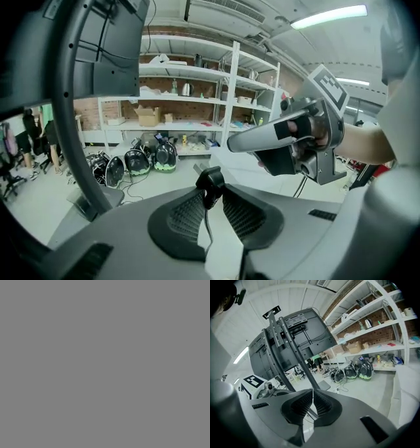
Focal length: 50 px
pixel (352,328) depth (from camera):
4 ft.
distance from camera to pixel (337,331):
5 ft.
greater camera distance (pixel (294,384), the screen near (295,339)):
Pixel (294,384).
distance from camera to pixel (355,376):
3 ft.
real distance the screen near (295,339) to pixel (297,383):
9 ft.
